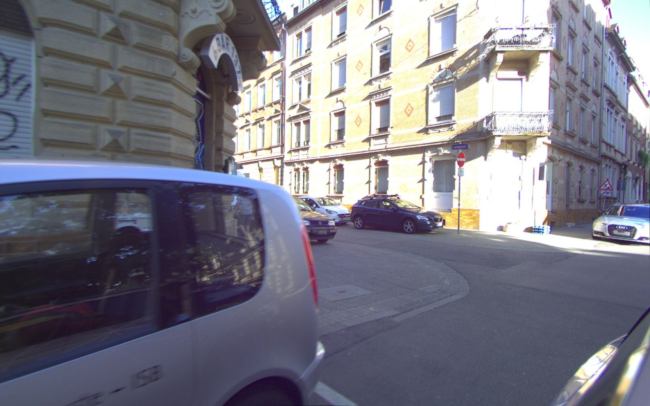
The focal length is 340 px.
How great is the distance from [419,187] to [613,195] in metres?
17.5

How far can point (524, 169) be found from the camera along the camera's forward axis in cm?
1481

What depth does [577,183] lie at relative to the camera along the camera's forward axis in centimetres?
1888

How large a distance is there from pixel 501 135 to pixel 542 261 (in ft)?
24.9

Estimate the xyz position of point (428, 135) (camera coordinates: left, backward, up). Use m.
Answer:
(-5.47, -17.02, 3.09)

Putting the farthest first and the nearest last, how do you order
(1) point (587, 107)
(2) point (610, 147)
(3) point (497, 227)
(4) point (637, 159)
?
(4) point (637, 159)
(2) point (610, 147)
(1) point (587, 107)
(3) point (497, 227)

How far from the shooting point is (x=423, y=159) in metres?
17.3

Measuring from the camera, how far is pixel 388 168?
19041mm

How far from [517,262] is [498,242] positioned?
11.6 ft

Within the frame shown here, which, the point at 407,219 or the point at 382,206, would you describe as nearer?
the point at 407,219

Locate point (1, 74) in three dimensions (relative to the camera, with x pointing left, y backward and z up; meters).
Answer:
(3.71, -3.91, 1.40)

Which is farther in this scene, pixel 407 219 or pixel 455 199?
pixel 455 199

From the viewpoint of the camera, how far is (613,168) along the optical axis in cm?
2470

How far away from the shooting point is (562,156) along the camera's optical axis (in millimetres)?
16757

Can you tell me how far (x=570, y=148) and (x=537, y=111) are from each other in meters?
5.78

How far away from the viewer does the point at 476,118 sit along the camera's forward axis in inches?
597

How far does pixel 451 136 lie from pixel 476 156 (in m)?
1.57

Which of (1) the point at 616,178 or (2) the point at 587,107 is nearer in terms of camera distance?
(2) the point at 587,107

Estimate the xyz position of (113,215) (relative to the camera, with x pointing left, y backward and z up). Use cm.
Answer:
(134, -218, -10)

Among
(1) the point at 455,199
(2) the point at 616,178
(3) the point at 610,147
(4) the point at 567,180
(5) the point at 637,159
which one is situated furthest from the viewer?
(5) the point at 637,159

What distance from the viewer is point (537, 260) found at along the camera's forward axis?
8014mm

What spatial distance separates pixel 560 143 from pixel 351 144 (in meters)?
10.9

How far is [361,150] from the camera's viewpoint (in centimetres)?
2025
